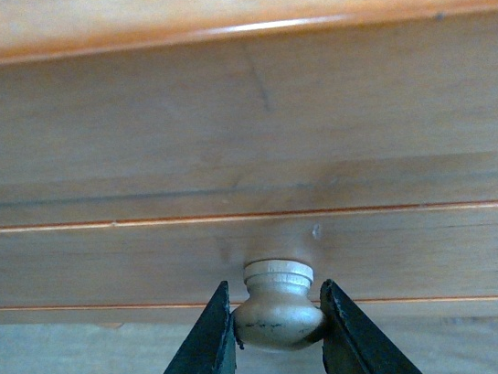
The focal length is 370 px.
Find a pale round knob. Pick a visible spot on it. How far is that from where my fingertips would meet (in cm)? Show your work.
Where the fingertips would meet: pixel (266, 292), depth ≈ 10.0 cm
Pale round knob: pixel (279, 317), depth ≈ 8.2 cm
Forward = object depth - fingertip depth = 8.2 - 10.0 = -1.8 cm
Right of the fingertips ≈ 0.1 cm
Down from the fingertips ≈ 0.2 cm
Total distance = sqrt(forward^2 + right^2 + down^2) = sqrt((-1.8)^2 + 0.1^2 + 0.2^2) = 1.8 cm
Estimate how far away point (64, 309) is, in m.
0.14
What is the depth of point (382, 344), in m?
0.07
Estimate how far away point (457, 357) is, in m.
0.36
